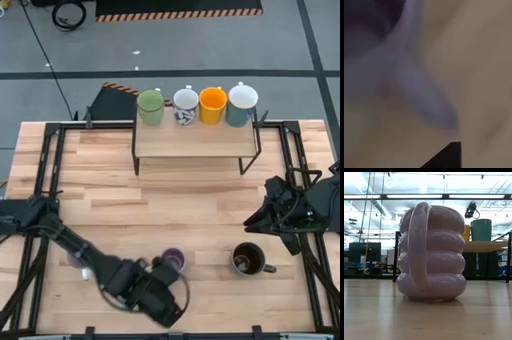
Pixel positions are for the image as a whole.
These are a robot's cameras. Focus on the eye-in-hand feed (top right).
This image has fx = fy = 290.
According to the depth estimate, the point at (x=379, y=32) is 23 centimetres from the camera.
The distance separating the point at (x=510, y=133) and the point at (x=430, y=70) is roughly 9 centimetres.
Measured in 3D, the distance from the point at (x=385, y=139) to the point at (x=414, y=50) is 8 centimetres.
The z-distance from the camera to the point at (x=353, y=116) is 23 centimetres.
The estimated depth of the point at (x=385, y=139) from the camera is 24 centimetres.
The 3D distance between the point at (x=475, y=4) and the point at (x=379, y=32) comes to 9 centimetres.
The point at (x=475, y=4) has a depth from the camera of 25 centimetres.
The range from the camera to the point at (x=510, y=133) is 25 centimetres.
